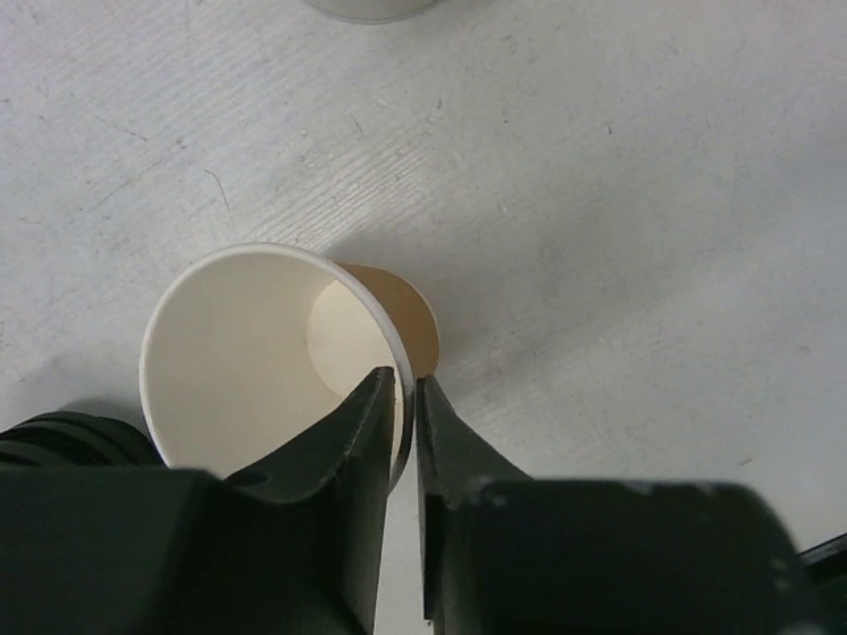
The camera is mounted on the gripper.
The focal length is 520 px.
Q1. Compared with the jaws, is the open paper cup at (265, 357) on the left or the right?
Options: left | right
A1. left

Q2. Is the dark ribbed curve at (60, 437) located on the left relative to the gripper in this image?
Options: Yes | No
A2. Yes

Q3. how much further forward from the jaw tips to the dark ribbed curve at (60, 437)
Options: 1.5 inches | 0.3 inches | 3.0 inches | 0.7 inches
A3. 0.7 inches

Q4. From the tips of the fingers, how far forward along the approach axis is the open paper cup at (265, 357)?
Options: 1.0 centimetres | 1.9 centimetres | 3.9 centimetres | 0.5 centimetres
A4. 3.9 centimetres

